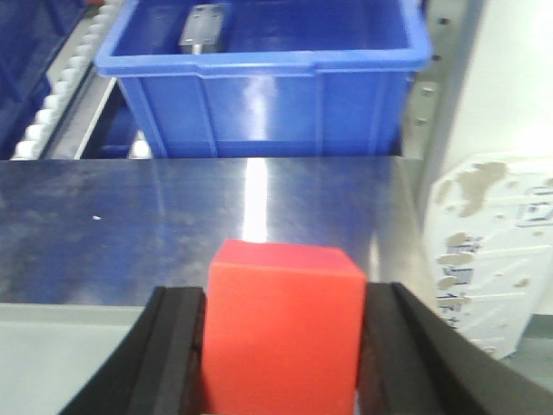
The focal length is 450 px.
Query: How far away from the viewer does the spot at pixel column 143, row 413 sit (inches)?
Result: It's 2.8 inches away.
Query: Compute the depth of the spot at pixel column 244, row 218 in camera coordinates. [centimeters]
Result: Roughly 49.6 centimeters from the viewpoint.
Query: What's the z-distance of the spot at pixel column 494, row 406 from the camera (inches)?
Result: Looks like 2.7 inches.
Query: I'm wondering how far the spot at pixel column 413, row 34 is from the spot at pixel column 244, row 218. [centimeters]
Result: Roughly 26.8 centimeters in a straight line.
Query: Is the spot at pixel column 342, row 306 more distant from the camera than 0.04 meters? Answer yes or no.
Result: Yes.
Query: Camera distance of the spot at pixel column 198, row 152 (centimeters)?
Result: It's roughly 58.7 centimeters from the lens.
